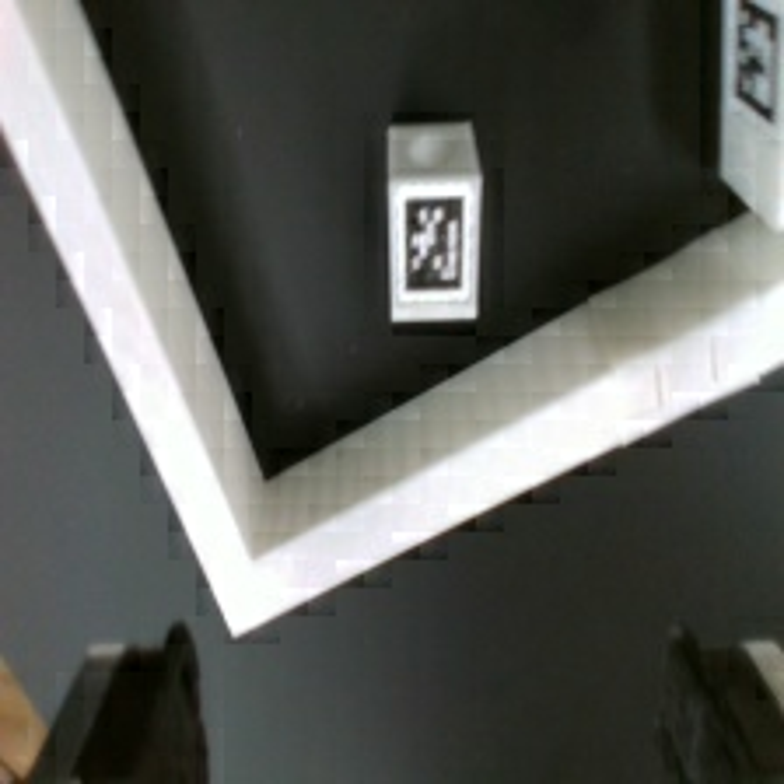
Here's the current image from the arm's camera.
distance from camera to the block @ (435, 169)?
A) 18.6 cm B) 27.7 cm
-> A)
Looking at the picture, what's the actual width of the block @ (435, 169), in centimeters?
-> 2.9 cm.
